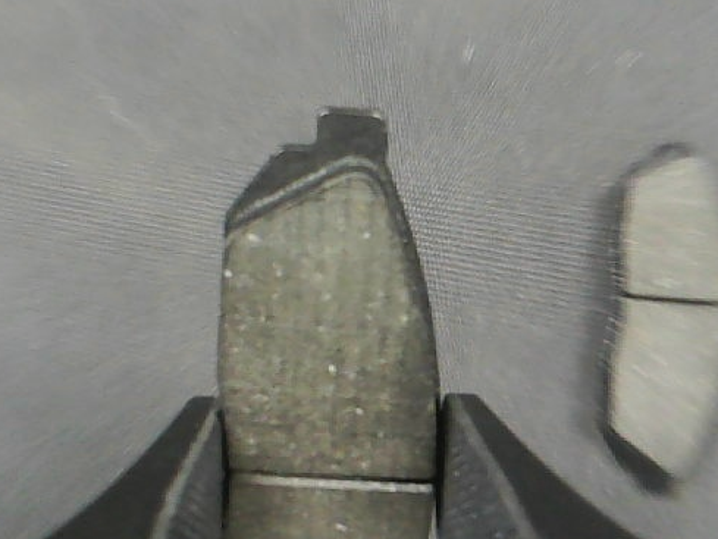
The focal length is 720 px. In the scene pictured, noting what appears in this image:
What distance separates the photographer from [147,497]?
8.4cm

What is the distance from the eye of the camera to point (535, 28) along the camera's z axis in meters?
0.28

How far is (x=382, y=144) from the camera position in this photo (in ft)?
0.39

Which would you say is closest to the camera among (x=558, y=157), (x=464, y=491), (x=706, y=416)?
(x=464, y=491)

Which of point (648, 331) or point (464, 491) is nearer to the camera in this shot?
point (464, 491)

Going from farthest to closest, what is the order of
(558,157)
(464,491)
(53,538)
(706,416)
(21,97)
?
(21,97) → (558,157) → (706,416) → (464,491) → (53,538)

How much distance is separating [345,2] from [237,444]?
0.22 m

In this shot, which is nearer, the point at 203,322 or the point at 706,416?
the point at 706,416

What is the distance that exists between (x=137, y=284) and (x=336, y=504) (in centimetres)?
18.4

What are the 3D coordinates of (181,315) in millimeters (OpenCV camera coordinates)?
(-67, 17, 272)

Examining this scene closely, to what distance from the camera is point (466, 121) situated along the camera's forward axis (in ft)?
0.90

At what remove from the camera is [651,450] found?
0.23 metres

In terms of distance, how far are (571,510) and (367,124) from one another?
69mm

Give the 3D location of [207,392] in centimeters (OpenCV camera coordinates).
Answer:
(-5.6, 4.5, 26.6)

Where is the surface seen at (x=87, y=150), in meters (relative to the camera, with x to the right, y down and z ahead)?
(-0.109, -0.048, 0.289)

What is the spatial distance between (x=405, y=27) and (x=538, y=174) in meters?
0.08

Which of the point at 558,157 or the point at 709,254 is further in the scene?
the point at 558,157

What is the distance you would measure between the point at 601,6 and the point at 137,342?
214 millimetres

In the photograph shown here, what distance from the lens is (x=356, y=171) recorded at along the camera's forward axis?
11.3 centimetres

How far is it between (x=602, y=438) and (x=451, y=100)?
0.13m

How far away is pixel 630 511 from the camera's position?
0.24 metres

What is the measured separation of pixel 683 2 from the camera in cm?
27.2

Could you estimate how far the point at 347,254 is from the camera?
11.2 centimetres
